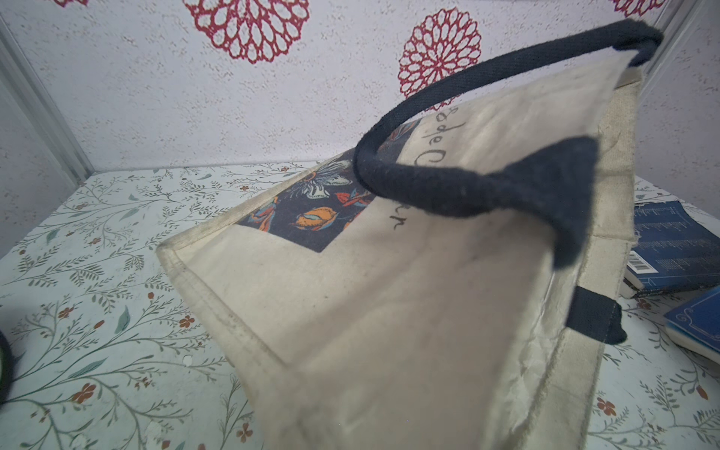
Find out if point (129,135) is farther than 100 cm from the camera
No.
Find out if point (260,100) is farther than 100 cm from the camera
No.
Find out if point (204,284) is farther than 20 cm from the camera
No.
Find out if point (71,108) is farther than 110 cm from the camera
No.
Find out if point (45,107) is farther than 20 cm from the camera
Yes.
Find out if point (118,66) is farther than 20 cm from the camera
Yes.
